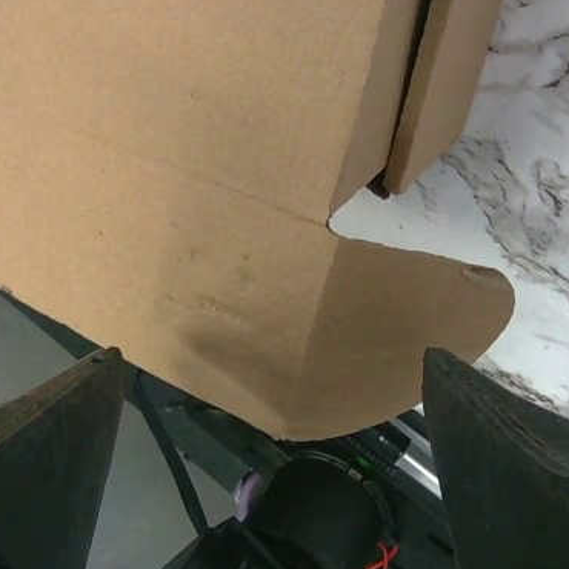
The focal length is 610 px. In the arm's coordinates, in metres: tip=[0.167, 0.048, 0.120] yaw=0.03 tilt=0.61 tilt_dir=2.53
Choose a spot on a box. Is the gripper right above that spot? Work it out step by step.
Box: pixel (120, 113)
Where the gripper would land: (420, 207)
Offset right in the image ≈ -0.036 m
Offset up in the image ≈ 0.057 m
Image right, in the arm's axes = (cos(yaw), sin(yaw)) = (cos(0.03), sin(0.03)) = (1.000, 0.030)
Image up, in the arm's axes = (-sin(yaw), cos(yaw)) = (-0.030, 1.000)
Move = offset right * image right + offset up * image up = -0.036 * (1.000, 0.030) + 0.057 * (-0.030, 1.000) = (-0.038, 0.056) m
Target = tip + move = (0.167, 0.048) + (-0.038, 0.056) = (0.129, 0.104) m
Distance to move = sqrt((-0.038)^2 + 0.056^2) = 0.068 m
Lined up (within 0.02 m)? 0.068 >= 0.02, so no
